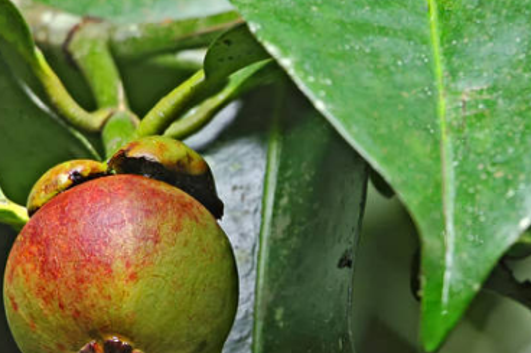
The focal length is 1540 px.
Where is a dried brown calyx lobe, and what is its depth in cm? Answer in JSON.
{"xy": [169, 167], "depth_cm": 33.8}
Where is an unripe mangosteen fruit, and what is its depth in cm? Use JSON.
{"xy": [120, 287], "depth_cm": 31.5}
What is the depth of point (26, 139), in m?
0.403
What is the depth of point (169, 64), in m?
0.436
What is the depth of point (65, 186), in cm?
33.7
